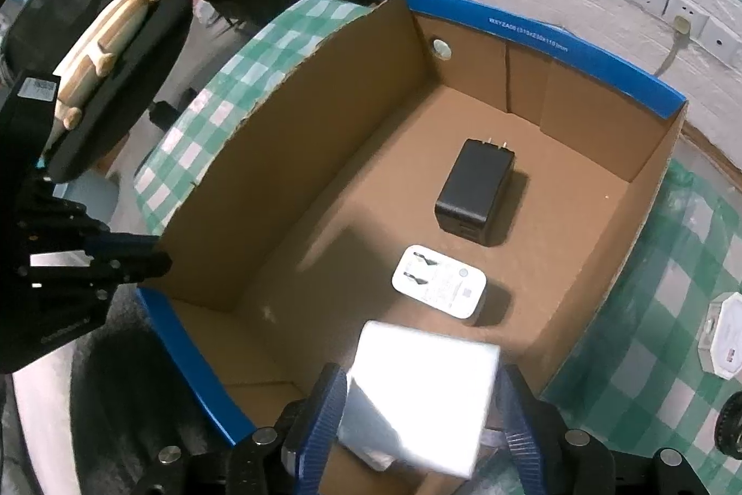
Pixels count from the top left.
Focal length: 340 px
**If fog creeps into the image from the bottom edge, which of the white block adapter at x=420, y=396 or the white plug adapter at x=439, y=284 is swallowed first?**
the white block adapter

**Suppose one were moved onto the camera's line of sight to the other, both keeping their distances. Which of the white block adapter at x=420, y=396 or the black charger would do the blocking?**
the white block adapter

**Suppose a radar at the camera lens pinged once. Would the echo off the white plug adapter at x=439, y=284 arrive after the echo off the white block adapter at x=420, y=396?**
yes

